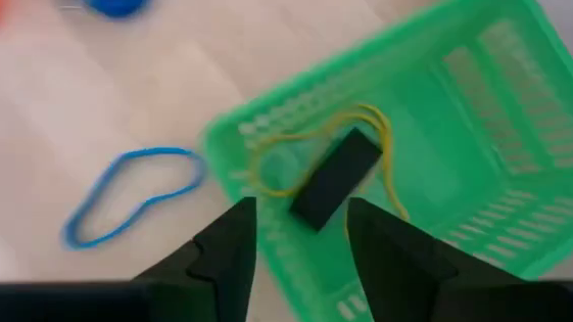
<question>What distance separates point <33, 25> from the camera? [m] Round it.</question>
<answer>0.17</answer>
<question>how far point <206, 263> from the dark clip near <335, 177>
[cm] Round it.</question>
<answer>12</answer>
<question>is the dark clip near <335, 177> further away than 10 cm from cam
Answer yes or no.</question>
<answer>yes</answer>
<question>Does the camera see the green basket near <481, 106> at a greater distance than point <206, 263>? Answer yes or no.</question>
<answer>yes</answer>
